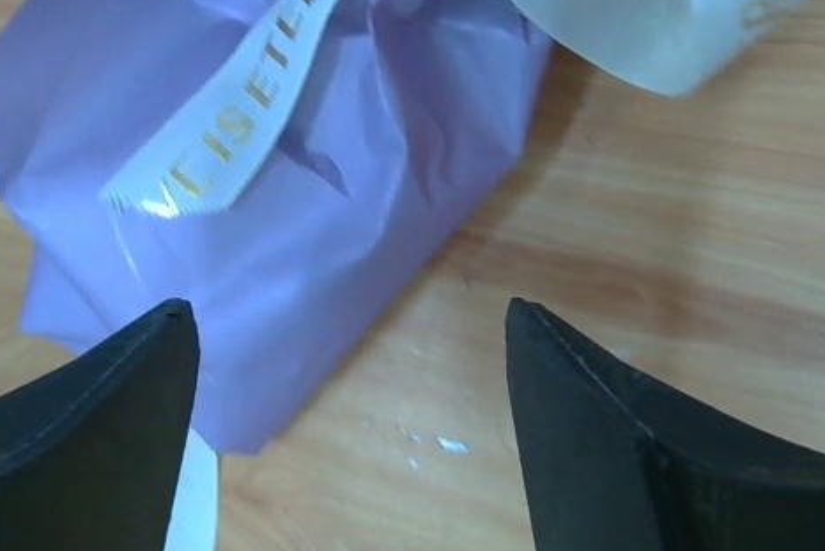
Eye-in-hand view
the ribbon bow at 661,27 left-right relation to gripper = right
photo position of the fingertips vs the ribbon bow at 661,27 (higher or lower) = lower
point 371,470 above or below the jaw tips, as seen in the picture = below
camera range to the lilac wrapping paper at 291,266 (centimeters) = 18.0
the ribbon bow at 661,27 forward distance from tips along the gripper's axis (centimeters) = 5.3
